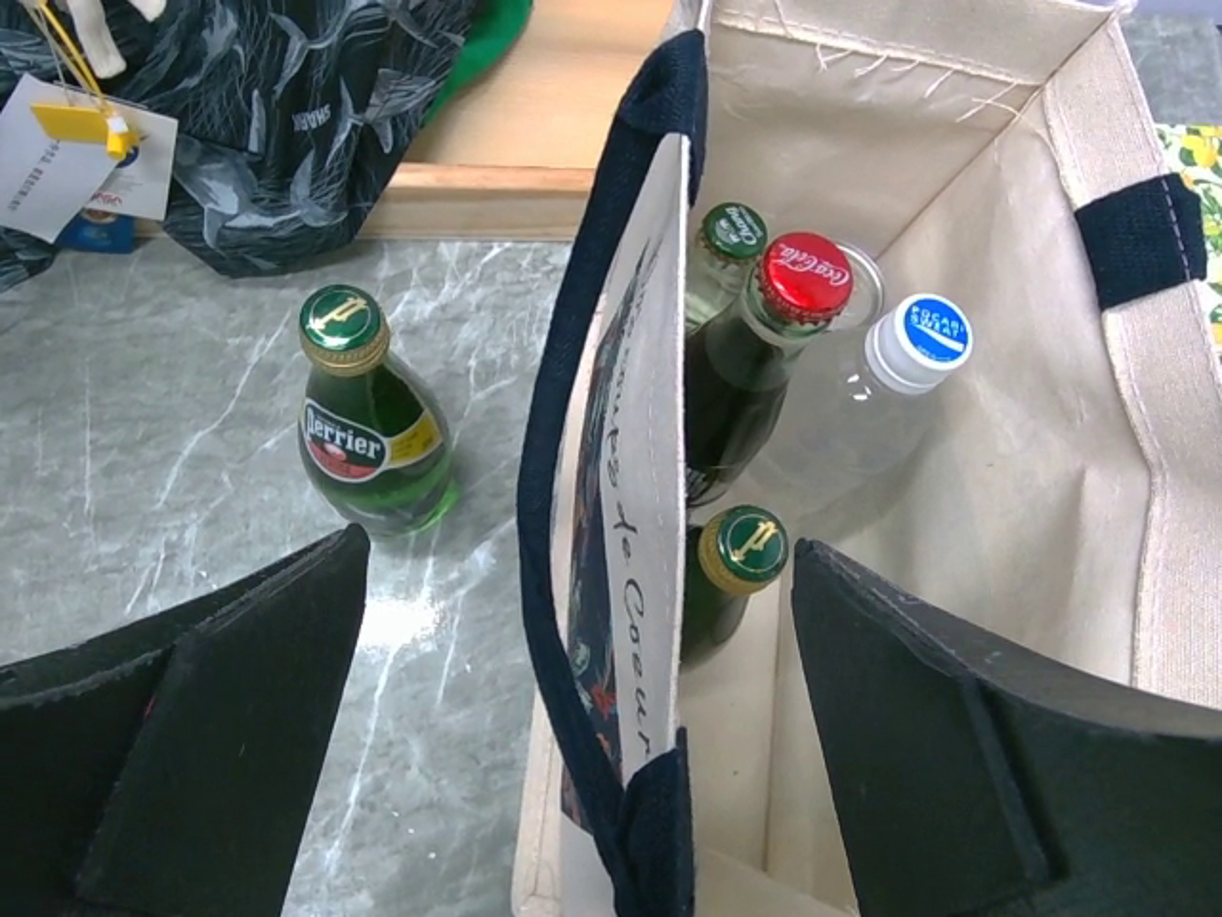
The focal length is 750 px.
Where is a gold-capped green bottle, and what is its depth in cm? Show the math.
Position in the image: (371, 430)
Edges: (301, 443), (422, 382)
Size in the image = √((422 - 301)² + (443 - 382)²) = 136 px
Real size ≈ 5.5 cm
Depth = focal length · real size / size in the image = 750 · 5.5 / 136 = 30.3 cm
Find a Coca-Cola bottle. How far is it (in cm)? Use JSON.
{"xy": [739, 358], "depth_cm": 23.9}
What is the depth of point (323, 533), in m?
0.40
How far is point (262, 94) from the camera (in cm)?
37.9
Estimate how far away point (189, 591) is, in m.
0.38
